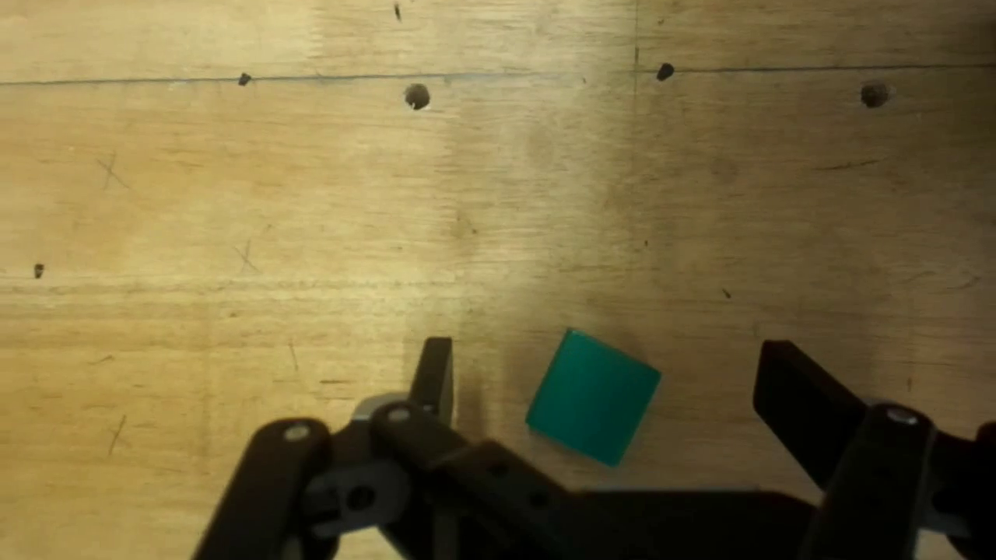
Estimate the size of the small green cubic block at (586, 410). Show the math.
True size ~ 3.5 cm
Endpoints: (568, 449), (616, 349)
Size in pixels = sqrt((616 - 568)**2 + (449 - 349)**2) = 111 px
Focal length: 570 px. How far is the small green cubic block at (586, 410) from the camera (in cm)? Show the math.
Distance from the camera = focal length * true size / size in pixels = 570 * 3.5 / 111 = 18.0 cm
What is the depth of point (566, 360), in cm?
17.9
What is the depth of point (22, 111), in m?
0.233
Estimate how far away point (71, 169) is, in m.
0.230
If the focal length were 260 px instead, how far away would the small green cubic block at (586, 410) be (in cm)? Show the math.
Distance from the camera = focal length * true size / size in pixels = 260 * 3.5 / 111 = 8.2 cm
